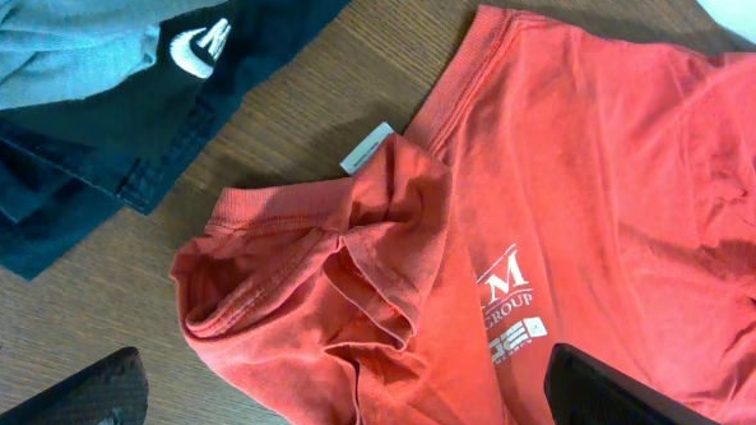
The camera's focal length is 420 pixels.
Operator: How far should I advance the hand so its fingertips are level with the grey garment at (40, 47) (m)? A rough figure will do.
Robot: 0.05 m
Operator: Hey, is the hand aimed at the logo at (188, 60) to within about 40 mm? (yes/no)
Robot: No
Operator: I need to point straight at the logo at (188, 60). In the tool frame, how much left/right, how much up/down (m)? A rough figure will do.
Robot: 0.06 m to the left; 0.06 m up
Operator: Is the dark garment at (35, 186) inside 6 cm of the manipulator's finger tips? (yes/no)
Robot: No
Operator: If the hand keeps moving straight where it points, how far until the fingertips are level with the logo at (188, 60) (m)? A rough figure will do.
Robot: 0.09 m
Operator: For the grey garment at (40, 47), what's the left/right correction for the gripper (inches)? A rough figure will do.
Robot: 3 in to the left
